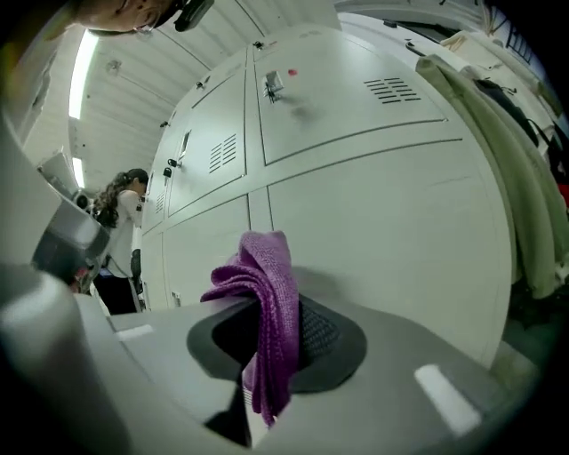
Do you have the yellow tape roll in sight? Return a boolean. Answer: false
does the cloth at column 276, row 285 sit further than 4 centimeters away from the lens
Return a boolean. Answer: true
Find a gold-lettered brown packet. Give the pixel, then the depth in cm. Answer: I can't find the gold-lettered brown packet in this picture.
